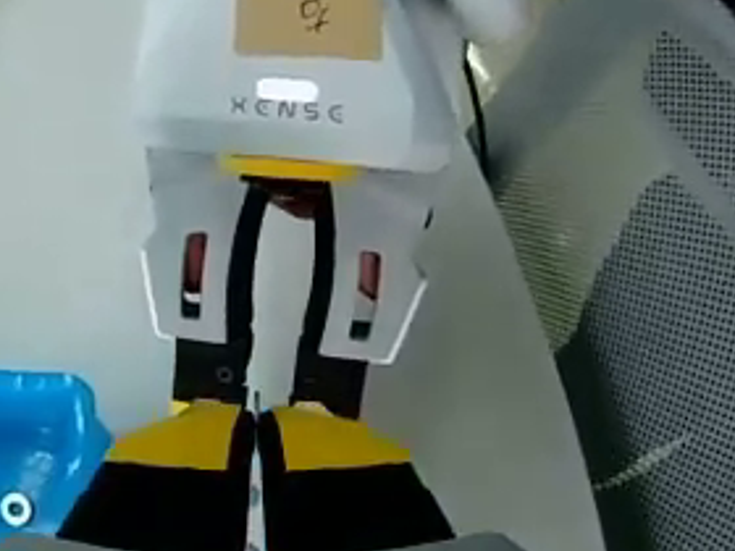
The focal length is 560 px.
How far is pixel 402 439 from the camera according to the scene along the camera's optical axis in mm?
245

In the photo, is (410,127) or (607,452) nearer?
(410,127)

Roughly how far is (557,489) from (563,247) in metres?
0.142

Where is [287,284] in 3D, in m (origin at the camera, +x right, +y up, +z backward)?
(-0.040, -0.005, -0.279)

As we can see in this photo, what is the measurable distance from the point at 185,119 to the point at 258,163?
1.6cm

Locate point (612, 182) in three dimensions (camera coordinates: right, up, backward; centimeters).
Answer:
(14.2, 4.6, -29.4)

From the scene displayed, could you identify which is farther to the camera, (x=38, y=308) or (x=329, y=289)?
(x=38, y=308)

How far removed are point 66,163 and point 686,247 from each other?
360mm

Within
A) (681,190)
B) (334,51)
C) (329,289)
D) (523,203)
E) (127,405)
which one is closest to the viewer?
(334,51)

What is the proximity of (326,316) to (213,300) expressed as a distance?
34mm

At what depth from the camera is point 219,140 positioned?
9.3cm

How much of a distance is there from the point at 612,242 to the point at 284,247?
0.601 ft

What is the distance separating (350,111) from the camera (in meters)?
0.089

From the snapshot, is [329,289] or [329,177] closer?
[329,177]

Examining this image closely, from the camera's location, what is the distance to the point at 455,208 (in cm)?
31.8

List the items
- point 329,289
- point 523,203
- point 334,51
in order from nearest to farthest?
point 334,51 → point 329,289 → point 523,203

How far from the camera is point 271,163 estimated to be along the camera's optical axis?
0.321ft

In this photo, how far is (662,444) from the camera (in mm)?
243

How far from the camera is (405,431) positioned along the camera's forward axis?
0.246 m

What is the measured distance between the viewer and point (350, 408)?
0.174 m

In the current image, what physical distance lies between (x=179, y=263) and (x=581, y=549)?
21.6 cm

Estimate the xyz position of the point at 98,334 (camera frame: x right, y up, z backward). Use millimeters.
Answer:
(-129, -33, -249)

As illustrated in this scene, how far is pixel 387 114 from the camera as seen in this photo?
91 millimetres
